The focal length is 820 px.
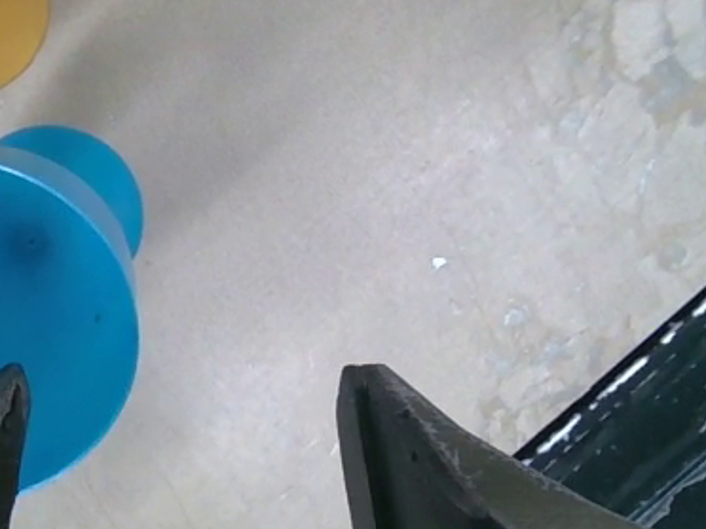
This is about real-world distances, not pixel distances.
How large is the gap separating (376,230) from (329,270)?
1.05 inches

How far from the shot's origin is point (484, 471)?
0.329ft

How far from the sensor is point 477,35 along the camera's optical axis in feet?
1.139

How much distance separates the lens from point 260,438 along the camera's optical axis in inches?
14.57

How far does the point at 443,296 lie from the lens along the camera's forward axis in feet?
1.221

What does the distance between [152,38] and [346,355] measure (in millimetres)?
160

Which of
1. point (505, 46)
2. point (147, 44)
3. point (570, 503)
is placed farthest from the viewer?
point (505, 46)

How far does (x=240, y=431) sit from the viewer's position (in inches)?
14.45

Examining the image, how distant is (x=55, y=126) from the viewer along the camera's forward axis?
1.043 feet

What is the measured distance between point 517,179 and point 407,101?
0.198 ft

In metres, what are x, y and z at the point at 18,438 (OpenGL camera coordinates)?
(-0.057, -0.030, -0.134)

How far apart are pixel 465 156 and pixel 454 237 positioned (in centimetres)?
3.6

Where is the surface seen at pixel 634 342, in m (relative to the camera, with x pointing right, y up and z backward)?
(0.128, -0.036, -0.398)

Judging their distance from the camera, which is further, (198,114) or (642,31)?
(642,31)

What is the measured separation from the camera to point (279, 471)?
376 millimetres

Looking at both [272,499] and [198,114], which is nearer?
[198,114]

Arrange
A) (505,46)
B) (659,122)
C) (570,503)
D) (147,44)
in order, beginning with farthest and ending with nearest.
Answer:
1. (659,122)
2. (505,46)
3. (147,44)
4. (570,503)

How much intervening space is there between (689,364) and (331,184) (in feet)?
0.626

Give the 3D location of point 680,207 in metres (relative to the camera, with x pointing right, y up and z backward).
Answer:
(0.145, 0.026, -0.386)

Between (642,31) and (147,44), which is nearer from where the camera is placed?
(147,44)

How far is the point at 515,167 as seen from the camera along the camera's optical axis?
0.365 metres

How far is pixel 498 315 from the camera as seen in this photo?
0.380 metres

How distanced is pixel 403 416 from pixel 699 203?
0.307 metres
